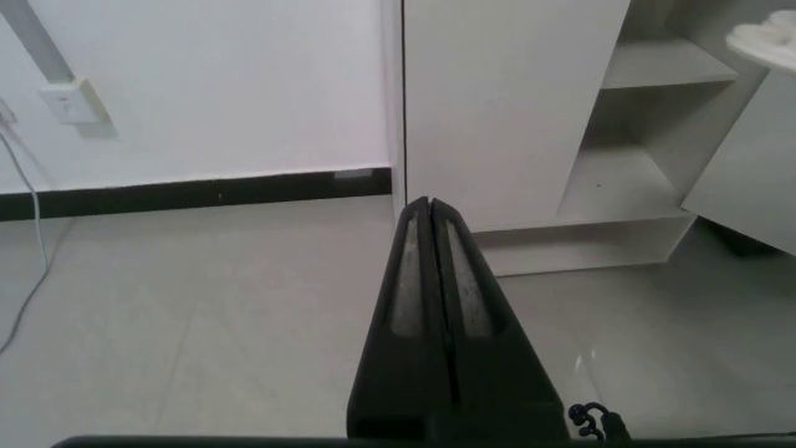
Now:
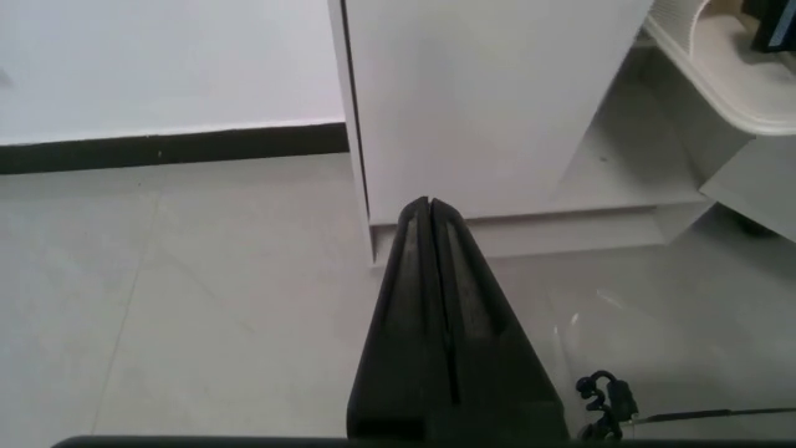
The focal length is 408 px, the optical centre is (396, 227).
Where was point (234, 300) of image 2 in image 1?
[285, 312]
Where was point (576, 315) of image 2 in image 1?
[589, 321]
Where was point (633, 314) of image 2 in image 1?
[641, 320]
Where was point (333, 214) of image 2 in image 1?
[369, 243]
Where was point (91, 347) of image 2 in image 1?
[159, 352]
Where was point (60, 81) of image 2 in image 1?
[154, 133]
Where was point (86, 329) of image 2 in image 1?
[154, 337]
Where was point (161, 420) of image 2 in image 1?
[221, 412]
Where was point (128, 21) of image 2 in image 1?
[217, 86]
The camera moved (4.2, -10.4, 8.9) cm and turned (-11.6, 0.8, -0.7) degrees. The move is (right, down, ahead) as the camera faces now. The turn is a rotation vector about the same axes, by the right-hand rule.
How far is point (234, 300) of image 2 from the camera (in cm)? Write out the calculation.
In image 1: (285, 312)
Lens distortion: small
With the camera's turn undone = (285, 312) rotated by (11.6, -0.8, 0.7) degrees = (281, 227)
Parallax in y = 227 - 300 = -73 px
Pixels from centre = 227 - 227 = 0 px
Depth = (focal length * move down - pixels from centre * move ahead) / parallax = (408 * (-10.4) - 0 * 8.9) / (-73) = (-4243.2 - 0) / (-73) = -4243.2 / (-73) = 58.1 cm
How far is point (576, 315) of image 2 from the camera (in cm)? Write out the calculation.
In image 1: (589, 321)
Lens distortion: small
With the camera's turn undone = (589, 321) rotated by (11.6, -0.8, 0.7) degrees = (577, 239)
Parallax in y = 239 - 315 = -76 px
Pixels from centre = 239 - 227 = 12 px
Depth = (focal length * move down - pixels from centre * move ahead) / parallax = (408 * (-10.4) - 12 * 8.9) / (-76) = (-4243.2 - 106.8) / (-76) = -4350 / (-76) = 57.2 cm
